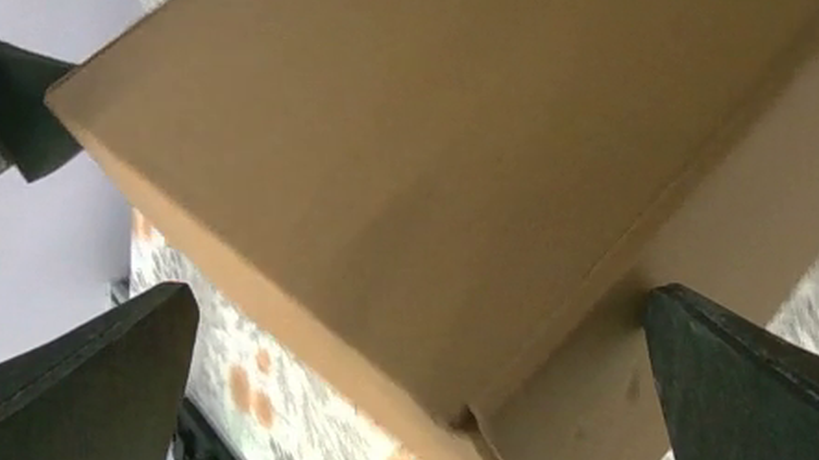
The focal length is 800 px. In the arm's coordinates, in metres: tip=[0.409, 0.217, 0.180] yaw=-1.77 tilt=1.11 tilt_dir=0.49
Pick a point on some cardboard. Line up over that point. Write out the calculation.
Cardboard: at (550, 87)
Going straight down, the gripper lands at: (449, 292)
Gap right in the image ≈ -0.015 m (measured in the arm's xy plane; from this camera angle, the point appears right of the landing spot)
Gap up in the image ≈ 0.040 m
Image right, in the arm's axes = (cos(yaw), sin(yaw)) = (cos(-1.77), sin(-1.77)) = (-0.198, -0.980)
Image up, in the arm's axes = (-sin(yaw), cos(yaw)) = (0.980, -0.198)
Move = gap right × image right + gap up × image up = -0.015 × (-0.198, -0.980) + 0.040 × (0.980, -0.198) = (0.042, 0.007) m
New position = tip + move = (0.409, 0.217) + (0.042, 0.007) = (0.451, 0.224) m
Distance to move = √(0.042² + 0.007²) = 0.043 m
Lined up before moving (within 0.02 m)? 0.043 ≥ 0.02, so no
